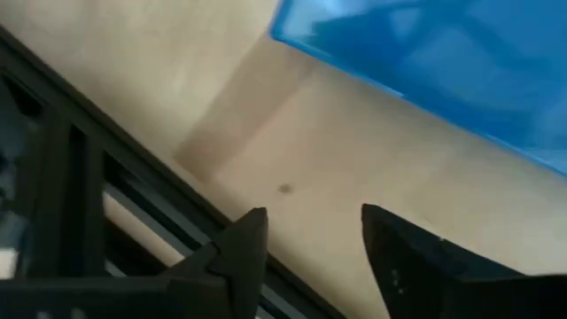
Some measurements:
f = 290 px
(1) How far is the point at <381, 72> away from the point at <87, 35>?
A) 0.354 m B) 0.133 m C) 0.081 m D) 0.217 m
Solution: B
(2) The point at <434, 218> from the point at <292, 120>, distance?
A) 0.049 m B) 0.083 m C) 0.142 m
Solution: B
(3) How far are the point at <442, 58> and the point at <305, 183> from each other?
A) 0.304 m B) 0.080 m C) 0.195 m D) 0.125 m
Solution: B
(4) How far away from the viewer does the point at <381, 72> sit?
A) 0.121 m B) 0.027 m C) 0.057 m
Solution: A
(5) How far into the scene is the point at <292, 120>, counting from the camera?
A) 0.080 m B) 0.131 m
Solution: B
(6) Range to the point at <442, 58>?
A) 0.078 m B) 0.116 m C) 0.052 m D) 0.174 m
Solution: B
